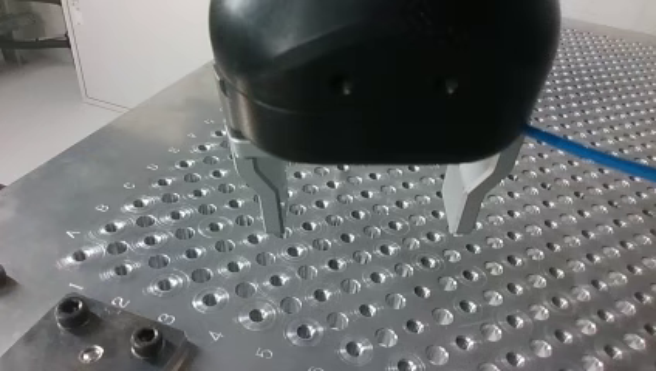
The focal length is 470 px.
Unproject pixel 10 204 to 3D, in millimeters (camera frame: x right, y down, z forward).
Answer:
(-149, 2, 217)

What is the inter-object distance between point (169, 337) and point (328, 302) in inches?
2.48

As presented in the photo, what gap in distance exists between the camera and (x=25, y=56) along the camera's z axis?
185.4cm

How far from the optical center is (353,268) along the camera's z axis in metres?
0.21

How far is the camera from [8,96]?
5.305 feet

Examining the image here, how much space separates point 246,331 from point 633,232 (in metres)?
0.22

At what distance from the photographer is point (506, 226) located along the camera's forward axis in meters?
0.25

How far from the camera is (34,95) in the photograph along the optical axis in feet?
5.39

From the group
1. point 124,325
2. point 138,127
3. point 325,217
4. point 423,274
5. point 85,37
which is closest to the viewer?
point 124,325

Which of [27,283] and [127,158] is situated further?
[127,158]

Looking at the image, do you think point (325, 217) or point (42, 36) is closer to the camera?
point (325, 217)

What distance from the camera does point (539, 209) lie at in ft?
0.89

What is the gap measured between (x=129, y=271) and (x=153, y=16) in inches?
54.67

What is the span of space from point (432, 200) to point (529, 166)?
0.09 meters

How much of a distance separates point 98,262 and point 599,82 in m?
0.46

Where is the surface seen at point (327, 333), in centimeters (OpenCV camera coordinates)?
(-0.2, 5.2, 18.2)

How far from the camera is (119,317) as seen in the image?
0.17m

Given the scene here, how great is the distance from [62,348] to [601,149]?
0.35 meters

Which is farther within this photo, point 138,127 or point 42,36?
point 42,36

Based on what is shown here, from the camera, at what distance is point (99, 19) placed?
1.44m

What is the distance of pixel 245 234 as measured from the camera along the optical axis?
22.2cm

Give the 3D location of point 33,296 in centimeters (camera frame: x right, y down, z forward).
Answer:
(-11.4, 3.6, 17.9)

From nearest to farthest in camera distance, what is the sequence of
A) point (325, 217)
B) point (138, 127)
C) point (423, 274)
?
point (423, 274) < point (325, 217) < point (138, 127)
